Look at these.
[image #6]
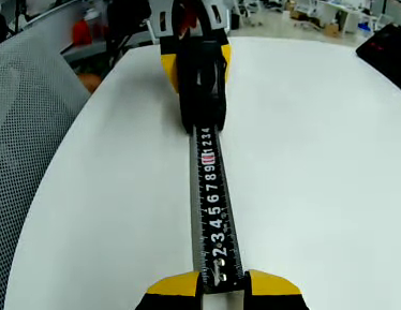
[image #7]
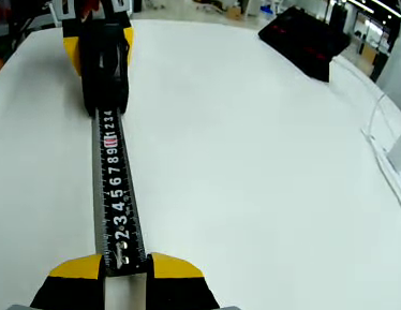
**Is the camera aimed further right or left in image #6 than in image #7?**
left

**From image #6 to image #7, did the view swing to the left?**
no

